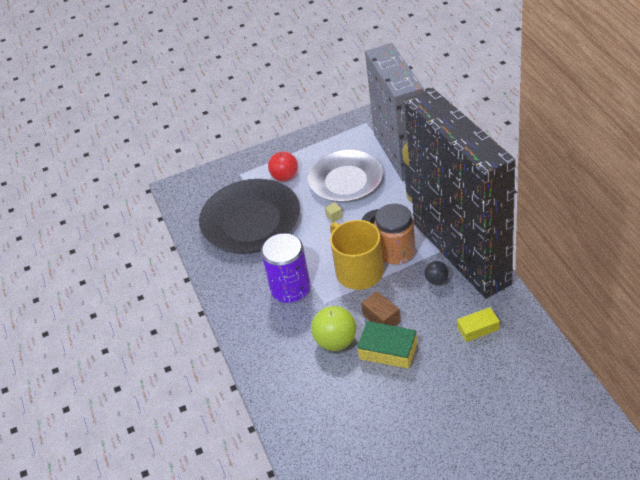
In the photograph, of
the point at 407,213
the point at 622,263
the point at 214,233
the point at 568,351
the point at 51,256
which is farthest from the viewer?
the point at 51,256

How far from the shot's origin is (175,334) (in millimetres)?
2999

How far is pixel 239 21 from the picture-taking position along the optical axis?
13.462 ft

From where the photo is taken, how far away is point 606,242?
7.161ft

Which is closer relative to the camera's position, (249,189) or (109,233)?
(249,189)

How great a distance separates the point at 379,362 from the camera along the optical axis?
1.673m

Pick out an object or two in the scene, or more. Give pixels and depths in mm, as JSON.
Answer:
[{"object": "sponge", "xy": [387, 344], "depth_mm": 1657}, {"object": "ball", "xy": [436, 272], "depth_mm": 1748}]

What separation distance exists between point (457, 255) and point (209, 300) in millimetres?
454

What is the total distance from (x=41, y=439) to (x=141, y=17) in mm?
2058

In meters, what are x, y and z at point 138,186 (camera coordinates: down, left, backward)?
(-0.186, 0.630, -3.479)

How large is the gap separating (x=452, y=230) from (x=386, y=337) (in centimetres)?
22.5

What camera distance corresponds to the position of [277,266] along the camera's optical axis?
1.716m

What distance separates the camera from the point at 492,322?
5.504 feet

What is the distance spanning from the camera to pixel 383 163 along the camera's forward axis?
6.608 ft

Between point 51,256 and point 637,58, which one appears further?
point 51,256

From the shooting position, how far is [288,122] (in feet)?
11.872

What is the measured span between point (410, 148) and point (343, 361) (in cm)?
38.5

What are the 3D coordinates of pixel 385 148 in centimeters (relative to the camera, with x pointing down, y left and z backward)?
(-18.4, -13.2, -201.8)
